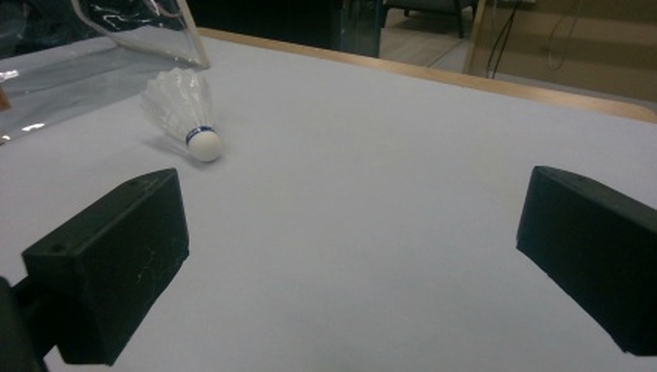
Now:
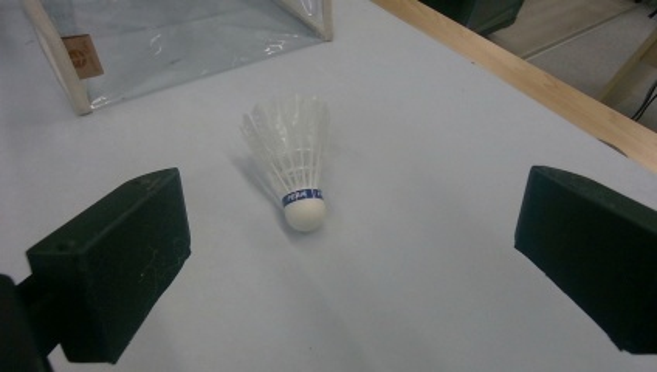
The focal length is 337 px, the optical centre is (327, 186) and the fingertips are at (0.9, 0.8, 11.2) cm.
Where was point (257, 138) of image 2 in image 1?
[155, 104]
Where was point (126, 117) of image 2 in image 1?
[40, 139]
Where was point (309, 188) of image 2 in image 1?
[201, 125]
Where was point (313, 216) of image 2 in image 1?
[210, 145]
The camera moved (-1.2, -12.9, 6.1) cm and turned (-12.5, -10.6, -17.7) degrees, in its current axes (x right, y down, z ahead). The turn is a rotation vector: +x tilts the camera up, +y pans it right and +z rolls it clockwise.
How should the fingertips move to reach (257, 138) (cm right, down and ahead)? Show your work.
Same point in image 1: (155, 104)
Lens distortion: small
Without the rotation = (155, 104) rotated by (12.5, 10.6, 17.7) degrees = (259, -12)
Parallax in y = -12 − 138 = -150 px
Pixels from centre = -12 − 186 = -198 px
Depth = (focal length × move down − pixels from centre × move ahead) ÷ parallax = (337 × (-12.9) − (-198) × 6.1) ÷ (-150) = (-4347.3 − (-1207.8)) ÷ (-150) = -3139.5 ÷ (-150) = 20.9 cm
Right of the camera = (x − centre x) × depth ÷ focal length = (257 − 327) × 20.9 ÷ 337 = -4.3 cm
Down from the camera = (y − centre y) × depth ÷ focal length = (138 − 186) × 20.9 ÷ 337 = -3.0 cm
Offset = (right, down, depth) − fingertips = (-4.3, -3.0, 20.9) − (0.9, 0.8, 11.2) = (-5.2, -3.8, 9.7) cm
Between the fingers? no
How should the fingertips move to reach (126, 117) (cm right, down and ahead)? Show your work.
Same point in image 1: (40, 139)
Lens distortion: small
Without the rotation = (40, 139) rotated by (12.5, 10.6, 17.7) degrees = (152, -2)
Parallax in y = -2 − 117 = -119 px
Pixels from centre = -2 − 186 = -188 px
Depth = (focal length × move down − pixels from centre × move ahead) ÷ parallax = (337 × (-12.9) − (-188) × 6.1) ÷ (-119) = (-4347.3 − (-1146.8)) ÷ (-119) = -3200.5 ÷ (-119) = 26.9 cm
Right of the camera ≈ -16.2 cm
Down from the camera ≈ -5.6 cm
Offset = (right, down, depth) − fingertips = (-16.2, -5.6, 26.9) − (0.9, 0.8, 11.2) = (-17.1, -6.4, 15.7) cm
Between the fingers? no
